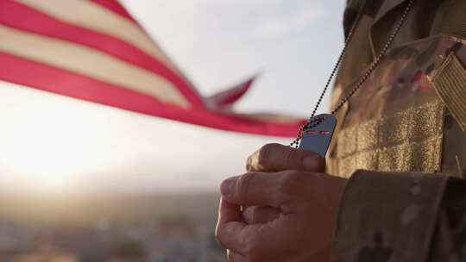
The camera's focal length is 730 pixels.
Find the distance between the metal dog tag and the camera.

around 600 mm

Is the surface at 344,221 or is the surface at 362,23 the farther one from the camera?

the surface at 362,23

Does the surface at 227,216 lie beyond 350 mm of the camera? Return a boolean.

true

